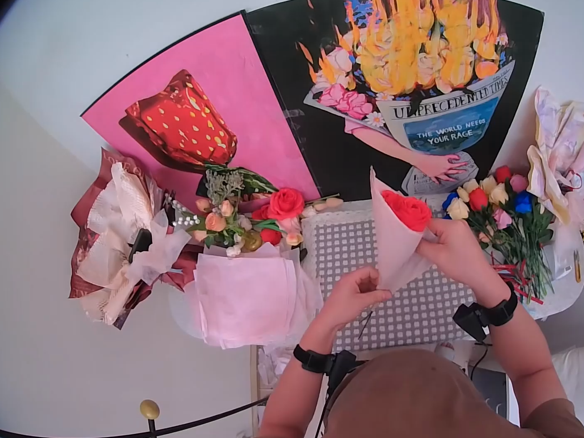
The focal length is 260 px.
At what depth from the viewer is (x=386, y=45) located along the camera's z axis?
0.968ft

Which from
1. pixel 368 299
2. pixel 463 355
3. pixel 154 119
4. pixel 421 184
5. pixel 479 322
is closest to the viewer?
pixel 479 322

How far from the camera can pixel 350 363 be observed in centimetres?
38.6

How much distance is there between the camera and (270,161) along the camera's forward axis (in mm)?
582

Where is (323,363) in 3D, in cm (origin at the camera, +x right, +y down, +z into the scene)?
(4.8, 24.8, 38.8)

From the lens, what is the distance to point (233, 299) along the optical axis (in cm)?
64.9

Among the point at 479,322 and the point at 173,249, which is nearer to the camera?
the point at 479,322

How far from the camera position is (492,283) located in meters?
0.262

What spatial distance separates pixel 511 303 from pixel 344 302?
0.273m

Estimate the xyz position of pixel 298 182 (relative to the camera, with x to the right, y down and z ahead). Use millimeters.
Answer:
(17, -92, 648)

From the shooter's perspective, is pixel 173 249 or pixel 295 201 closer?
pixel 173 249

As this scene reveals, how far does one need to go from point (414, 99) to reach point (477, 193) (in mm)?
297

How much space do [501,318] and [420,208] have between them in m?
0.206

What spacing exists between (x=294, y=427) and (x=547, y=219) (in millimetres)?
736

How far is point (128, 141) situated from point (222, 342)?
23.08 inches

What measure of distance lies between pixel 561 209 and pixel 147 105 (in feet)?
2.843

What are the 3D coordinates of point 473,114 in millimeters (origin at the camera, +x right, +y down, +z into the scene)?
(337, -211, 369)

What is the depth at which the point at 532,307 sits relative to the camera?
0.388 meters

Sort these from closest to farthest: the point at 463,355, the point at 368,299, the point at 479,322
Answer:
the point at 479,322 → the point at 368,299 → the point at 463,355

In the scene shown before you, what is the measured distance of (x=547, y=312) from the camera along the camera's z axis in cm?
36.0

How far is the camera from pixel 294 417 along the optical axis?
1.119 ft

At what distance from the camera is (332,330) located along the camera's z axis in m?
0.403
